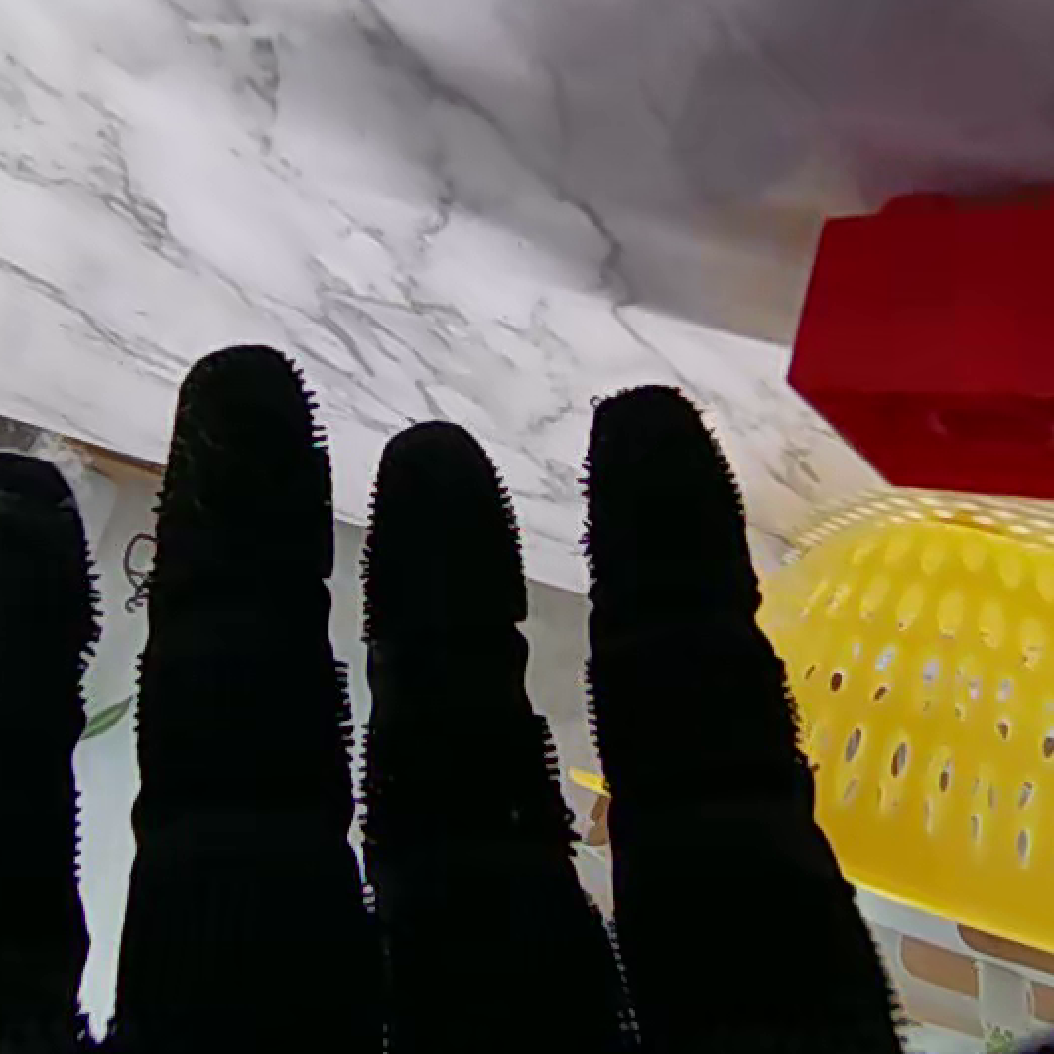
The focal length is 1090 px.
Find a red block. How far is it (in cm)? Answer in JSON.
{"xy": [997, 342], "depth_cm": 9.8}
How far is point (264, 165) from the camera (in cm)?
15.7
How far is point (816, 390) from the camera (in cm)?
10.9
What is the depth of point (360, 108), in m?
0.132
